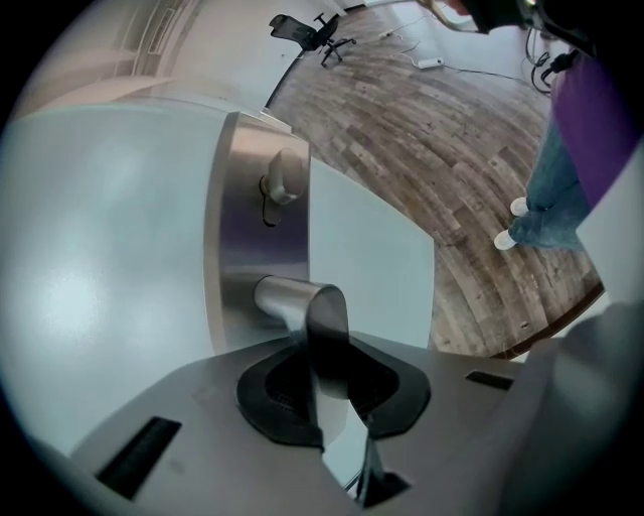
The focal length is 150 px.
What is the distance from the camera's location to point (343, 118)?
4.063ft

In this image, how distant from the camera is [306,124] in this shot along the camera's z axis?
165.5cm

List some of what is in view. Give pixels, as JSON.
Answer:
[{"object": "brushed metal plate", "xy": [236, 221]}, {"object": "small knob", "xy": [285, 178]}, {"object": "handle", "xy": [299, 302]}]

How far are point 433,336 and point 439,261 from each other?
474mm

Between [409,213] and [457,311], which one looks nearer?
[457,311]

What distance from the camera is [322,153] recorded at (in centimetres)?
144.8

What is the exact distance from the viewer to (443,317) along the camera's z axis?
29.52 inches

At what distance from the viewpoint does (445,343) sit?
0.723 m

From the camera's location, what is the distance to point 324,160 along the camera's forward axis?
1.424m

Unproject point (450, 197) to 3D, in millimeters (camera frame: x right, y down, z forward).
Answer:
(748, -354, 719)

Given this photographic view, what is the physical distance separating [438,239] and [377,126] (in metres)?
1.035

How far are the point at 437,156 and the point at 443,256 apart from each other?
0.644 meters

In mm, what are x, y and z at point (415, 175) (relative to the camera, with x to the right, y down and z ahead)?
(602, -537, 856)

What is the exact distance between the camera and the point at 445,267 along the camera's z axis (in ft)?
2.485

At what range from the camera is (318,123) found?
1.494 metres

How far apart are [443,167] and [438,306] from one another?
2.833 ft
